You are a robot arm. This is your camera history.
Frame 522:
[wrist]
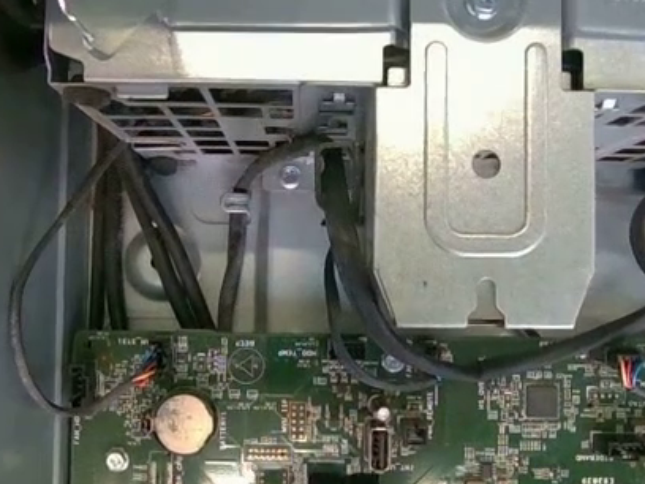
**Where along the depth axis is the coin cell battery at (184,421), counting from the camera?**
20.7 centimeters

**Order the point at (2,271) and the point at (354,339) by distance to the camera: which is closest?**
The point at (2,271)

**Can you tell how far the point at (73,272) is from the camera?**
21.7 centimeters

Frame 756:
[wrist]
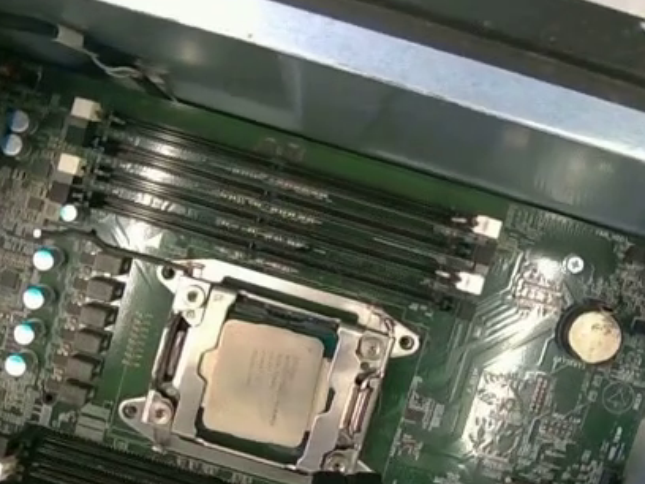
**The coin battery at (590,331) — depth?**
23.5 centimeters

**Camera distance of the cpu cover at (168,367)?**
23.4 centimeters

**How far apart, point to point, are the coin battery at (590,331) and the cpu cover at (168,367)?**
15.8 centimeters

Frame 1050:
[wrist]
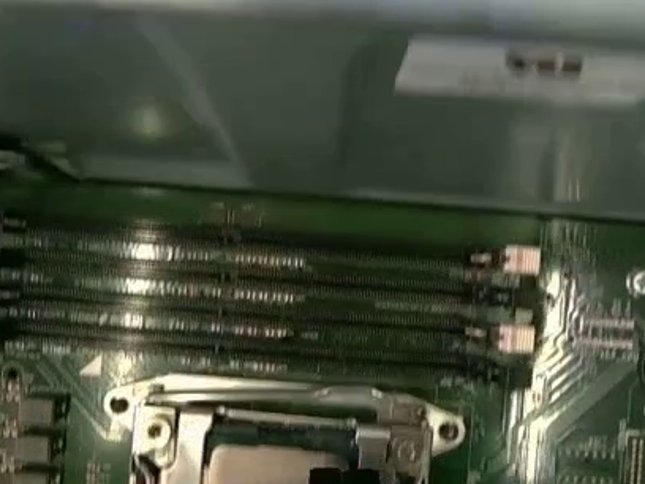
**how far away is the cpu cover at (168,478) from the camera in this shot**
17.0 centimeters

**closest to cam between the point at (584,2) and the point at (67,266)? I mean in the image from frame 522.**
The point at (584,2)

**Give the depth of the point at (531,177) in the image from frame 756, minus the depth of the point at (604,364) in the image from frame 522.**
-2.9 centimeters

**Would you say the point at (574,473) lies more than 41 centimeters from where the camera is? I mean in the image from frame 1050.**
No

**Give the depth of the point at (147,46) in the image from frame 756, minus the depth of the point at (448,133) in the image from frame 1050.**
7.9 centimeters

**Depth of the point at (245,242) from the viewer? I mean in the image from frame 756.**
23.6 centimeters

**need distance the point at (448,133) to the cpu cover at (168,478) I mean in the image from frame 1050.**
12.4 centimeters

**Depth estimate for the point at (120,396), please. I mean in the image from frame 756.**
23.8 centimeters

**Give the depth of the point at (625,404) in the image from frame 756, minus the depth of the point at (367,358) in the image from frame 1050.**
6.5 centimeters

